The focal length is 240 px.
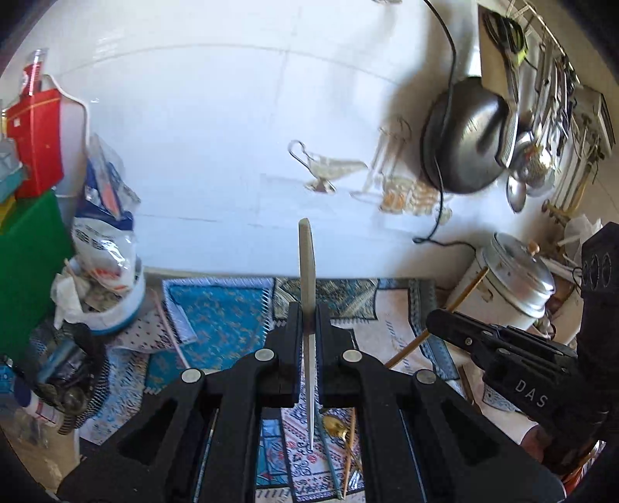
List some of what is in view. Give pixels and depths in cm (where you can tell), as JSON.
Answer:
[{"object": "red box", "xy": [37, 136]}, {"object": "white chopstick", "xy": [308, 263]}, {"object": "black pan", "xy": [464, 139], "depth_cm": 28.1}, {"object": "brown chopstick", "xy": [468, 288]}, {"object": "teal stick", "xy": [329, 459]}, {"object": "metal canister", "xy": [515, 279]}]

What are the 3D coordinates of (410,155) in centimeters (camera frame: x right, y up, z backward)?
(17.7, 16.5, -37.1)

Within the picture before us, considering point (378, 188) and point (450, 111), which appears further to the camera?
point (378, 188)

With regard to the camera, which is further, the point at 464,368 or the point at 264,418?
the point at 464,368

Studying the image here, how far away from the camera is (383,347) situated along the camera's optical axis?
46.4 centimetres

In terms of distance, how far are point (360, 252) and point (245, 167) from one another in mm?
284

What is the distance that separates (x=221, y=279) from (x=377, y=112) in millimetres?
416

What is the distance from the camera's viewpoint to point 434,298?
0.551 meters

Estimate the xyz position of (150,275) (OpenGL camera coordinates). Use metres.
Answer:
(-0.343, -0.056, -0.426)

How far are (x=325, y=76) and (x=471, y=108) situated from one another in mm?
224

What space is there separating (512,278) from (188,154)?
2.151 ft

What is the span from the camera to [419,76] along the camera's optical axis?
28.0cm

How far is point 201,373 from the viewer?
6.7cm

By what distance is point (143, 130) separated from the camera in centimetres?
27.2

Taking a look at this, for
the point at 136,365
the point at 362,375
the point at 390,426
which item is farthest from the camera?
the point at 136,365

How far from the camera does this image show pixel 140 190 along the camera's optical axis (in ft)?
1.084

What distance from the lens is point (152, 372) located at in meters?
0.300

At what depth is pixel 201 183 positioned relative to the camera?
35.0 centimetres
